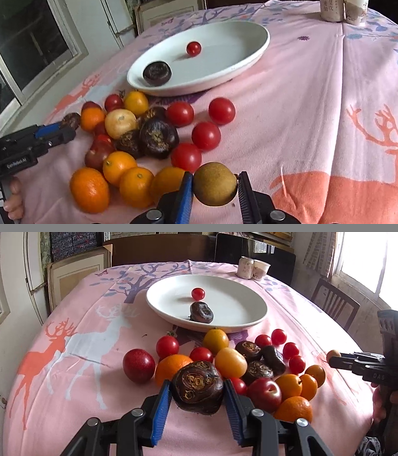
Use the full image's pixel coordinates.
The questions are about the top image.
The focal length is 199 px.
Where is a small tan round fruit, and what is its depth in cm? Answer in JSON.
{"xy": [214, 183], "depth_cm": 10.8}
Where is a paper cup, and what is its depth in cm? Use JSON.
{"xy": [356, 8], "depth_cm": 31.8}
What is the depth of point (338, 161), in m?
0.15
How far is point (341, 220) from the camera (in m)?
0.11
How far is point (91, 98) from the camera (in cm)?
38.2
